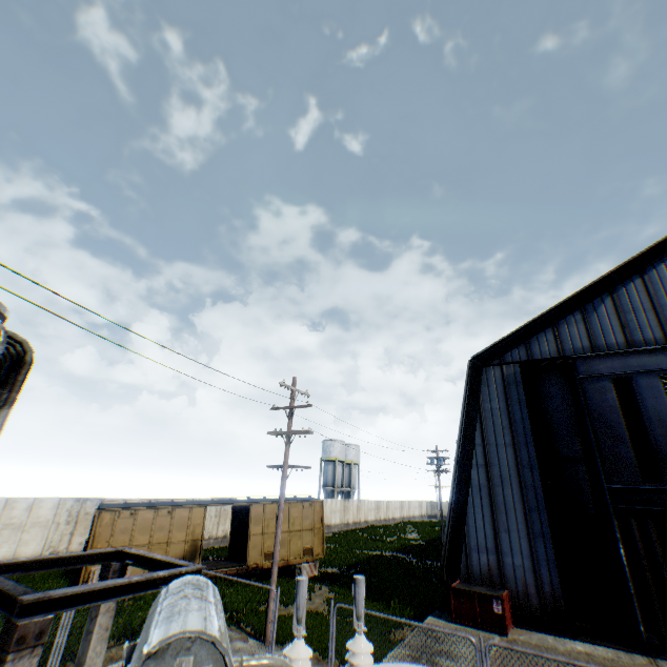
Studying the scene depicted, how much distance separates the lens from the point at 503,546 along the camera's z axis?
14.3 meters

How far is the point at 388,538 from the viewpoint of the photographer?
40384 millimetres

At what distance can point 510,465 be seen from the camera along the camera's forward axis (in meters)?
15.2

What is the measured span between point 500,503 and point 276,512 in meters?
12.9

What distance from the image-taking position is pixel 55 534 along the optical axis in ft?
62.1

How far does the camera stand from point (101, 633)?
5.91 metres

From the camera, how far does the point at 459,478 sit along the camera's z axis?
16.1 m

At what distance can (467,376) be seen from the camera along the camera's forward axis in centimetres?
1735

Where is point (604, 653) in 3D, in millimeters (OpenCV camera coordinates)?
(8841, 10450, 10978)

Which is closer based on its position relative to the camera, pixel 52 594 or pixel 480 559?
pixel 52 594

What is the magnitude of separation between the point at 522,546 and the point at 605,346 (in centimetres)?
943

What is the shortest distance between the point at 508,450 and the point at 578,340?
613 cm

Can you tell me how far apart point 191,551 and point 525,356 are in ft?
65.2

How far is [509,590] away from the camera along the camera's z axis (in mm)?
13628

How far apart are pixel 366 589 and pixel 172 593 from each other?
61.9ft

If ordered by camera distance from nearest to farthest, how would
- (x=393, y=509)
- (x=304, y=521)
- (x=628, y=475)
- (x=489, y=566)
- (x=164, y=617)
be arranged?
(x=164, y=617) < (x=628, y=475) < (x=489, y=566) < (x=304, y=521) < (x=393, y=509)

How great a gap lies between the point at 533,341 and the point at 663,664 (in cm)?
1171

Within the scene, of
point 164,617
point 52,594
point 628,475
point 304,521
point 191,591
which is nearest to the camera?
point 164,617

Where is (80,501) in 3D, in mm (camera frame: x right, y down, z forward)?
(-15133, 10077, 20213)

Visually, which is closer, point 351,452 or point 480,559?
point 480,559

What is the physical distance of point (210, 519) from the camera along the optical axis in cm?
2761

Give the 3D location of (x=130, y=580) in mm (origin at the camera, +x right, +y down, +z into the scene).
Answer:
(-2738, 3349, 4573)
